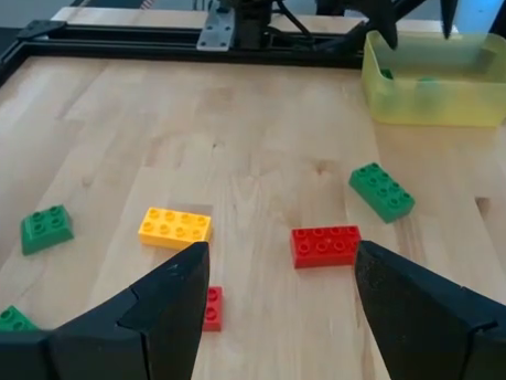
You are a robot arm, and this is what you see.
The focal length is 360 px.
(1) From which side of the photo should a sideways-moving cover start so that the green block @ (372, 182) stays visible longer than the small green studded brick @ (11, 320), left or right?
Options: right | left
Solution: left
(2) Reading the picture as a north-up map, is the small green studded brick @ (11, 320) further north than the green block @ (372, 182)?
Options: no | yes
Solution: no
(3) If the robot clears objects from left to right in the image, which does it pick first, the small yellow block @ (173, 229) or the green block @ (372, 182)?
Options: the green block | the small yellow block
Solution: the small yellow block
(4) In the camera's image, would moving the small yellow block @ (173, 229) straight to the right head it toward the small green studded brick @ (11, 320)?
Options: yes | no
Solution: no
